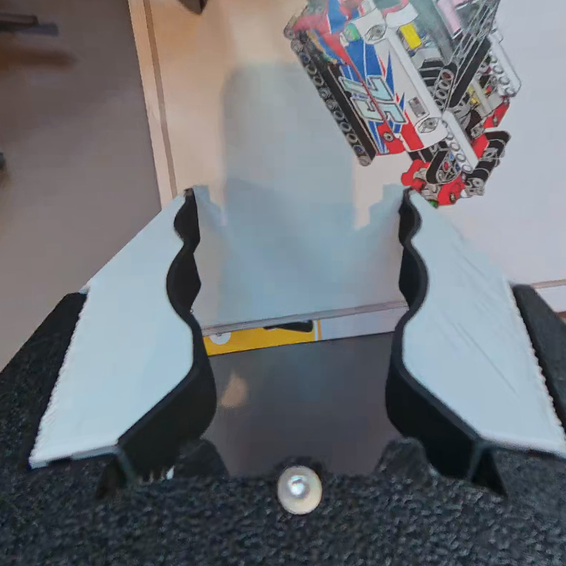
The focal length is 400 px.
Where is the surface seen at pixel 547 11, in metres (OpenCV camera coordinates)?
(0.098, -0.101, 0.132)

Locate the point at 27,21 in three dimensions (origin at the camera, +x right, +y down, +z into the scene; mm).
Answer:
(-86, -88, 127)

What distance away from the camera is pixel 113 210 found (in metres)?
0.15

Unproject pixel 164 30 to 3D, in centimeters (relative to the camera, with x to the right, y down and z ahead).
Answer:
(-4.4, -9.4, 13.9)

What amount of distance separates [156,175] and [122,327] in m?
0.08

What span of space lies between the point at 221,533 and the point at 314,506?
12 mm

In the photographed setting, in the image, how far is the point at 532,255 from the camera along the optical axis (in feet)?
0.49

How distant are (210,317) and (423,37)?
132mm

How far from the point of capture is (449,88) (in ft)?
0.46

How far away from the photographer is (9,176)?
0.15 metres

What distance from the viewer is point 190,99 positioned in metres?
0.14

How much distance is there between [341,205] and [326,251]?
0.060 ft

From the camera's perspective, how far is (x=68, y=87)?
14.5 centimetres

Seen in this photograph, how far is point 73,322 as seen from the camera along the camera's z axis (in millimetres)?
85

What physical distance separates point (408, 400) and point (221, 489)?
35 millimetres

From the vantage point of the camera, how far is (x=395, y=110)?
0.14 m

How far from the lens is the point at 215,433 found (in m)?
0.17
